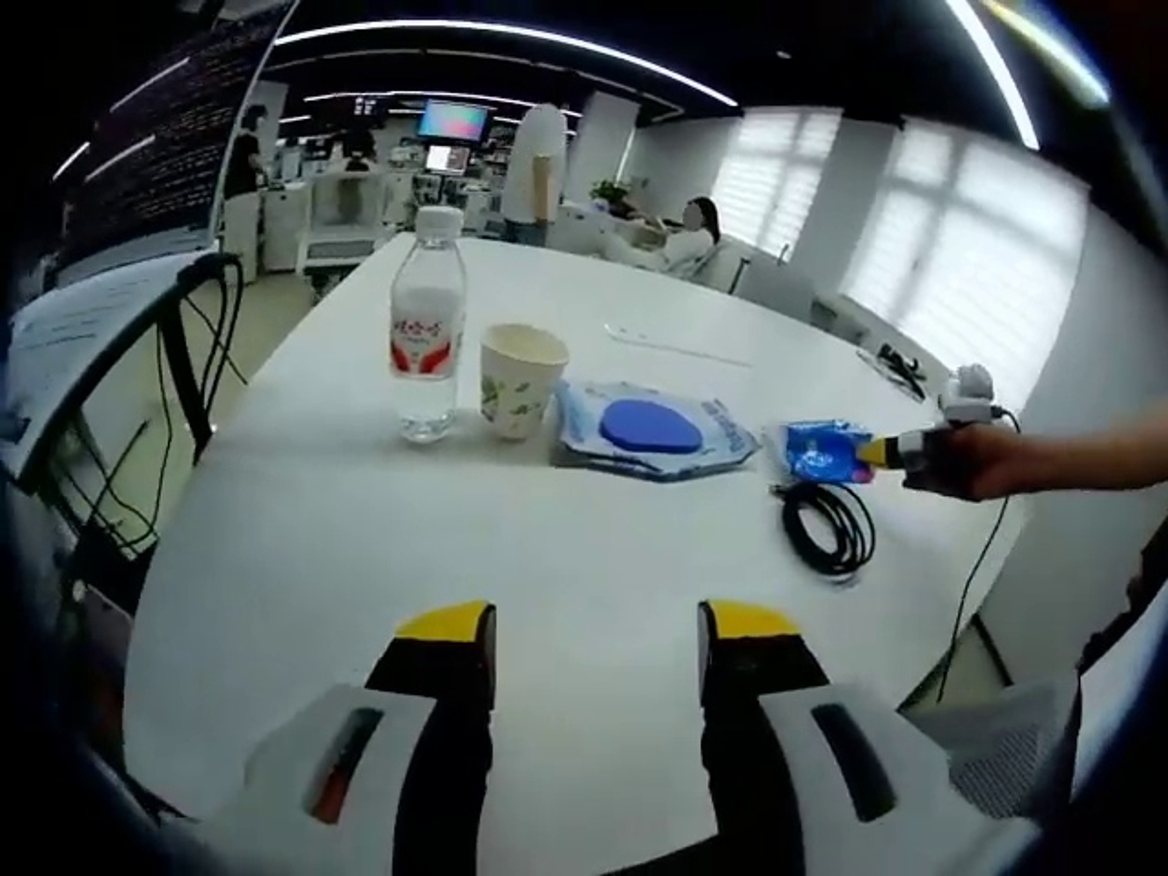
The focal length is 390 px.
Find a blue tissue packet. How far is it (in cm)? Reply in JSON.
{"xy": [703, 446], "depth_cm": 38.7}
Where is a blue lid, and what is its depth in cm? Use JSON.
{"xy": [643, 427], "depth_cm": 37.4}
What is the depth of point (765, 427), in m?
0.482
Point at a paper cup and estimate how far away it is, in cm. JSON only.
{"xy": [513, 375], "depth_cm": 27.6}
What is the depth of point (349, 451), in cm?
25.8
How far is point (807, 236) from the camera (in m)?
2.798
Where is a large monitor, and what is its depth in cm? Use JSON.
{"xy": [444, 119], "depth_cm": 212.6}
